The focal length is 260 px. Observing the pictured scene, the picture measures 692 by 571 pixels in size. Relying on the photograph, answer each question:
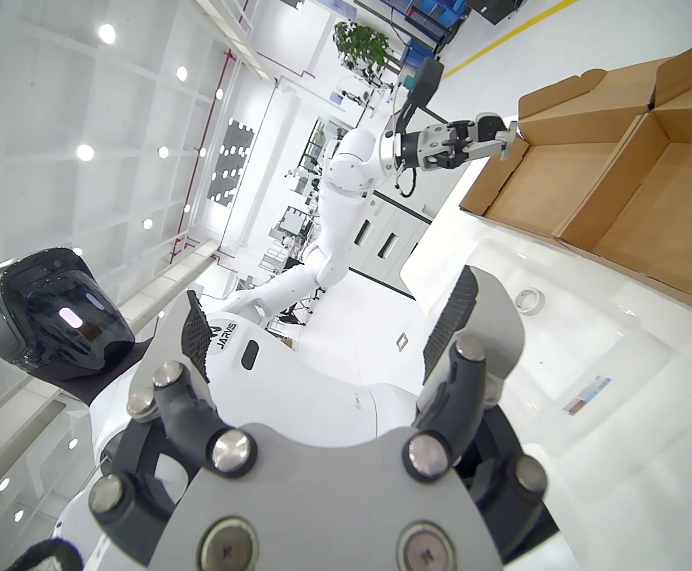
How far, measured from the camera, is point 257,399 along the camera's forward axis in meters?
0.40

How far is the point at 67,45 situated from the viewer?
228.9cm

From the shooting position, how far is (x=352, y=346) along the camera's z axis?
131.17 inches

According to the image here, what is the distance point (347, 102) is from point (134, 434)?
637.3 centimetres

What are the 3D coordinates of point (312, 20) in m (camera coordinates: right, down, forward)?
(-0.361, -4.916, 4.671)

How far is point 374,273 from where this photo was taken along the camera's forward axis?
3.911ft

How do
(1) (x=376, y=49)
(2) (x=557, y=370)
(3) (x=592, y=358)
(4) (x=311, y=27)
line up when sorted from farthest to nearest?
1. (4) (x=311, y=27)
2. (1) (x=376, y=49)
3. (2) (x=557, y=370)
4. (3) (x=592, y=358)

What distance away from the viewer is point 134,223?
14.637 ft

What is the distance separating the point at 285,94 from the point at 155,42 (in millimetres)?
2574

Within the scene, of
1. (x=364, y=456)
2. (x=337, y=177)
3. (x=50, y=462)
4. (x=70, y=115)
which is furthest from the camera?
(x=50, y=462)

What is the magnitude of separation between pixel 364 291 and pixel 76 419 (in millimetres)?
4431

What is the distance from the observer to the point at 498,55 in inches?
92.52

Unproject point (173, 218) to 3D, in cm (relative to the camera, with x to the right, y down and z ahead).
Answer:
(-332.5, -124.9, 541.4)

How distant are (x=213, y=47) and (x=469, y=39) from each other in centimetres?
421.1

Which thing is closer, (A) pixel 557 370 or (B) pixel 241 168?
(A) pixel 557 370

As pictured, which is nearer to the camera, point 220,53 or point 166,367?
point 166,367

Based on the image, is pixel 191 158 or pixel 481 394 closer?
pixel 481 394

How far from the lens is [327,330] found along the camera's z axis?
4.26 m

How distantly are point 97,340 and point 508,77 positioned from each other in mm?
3096

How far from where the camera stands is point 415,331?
217.7 cm

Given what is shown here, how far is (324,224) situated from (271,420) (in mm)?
383

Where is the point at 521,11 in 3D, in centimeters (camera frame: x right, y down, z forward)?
(184.4, -257.9, 218.5)

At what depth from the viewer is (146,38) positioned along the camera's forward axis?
10.192ft
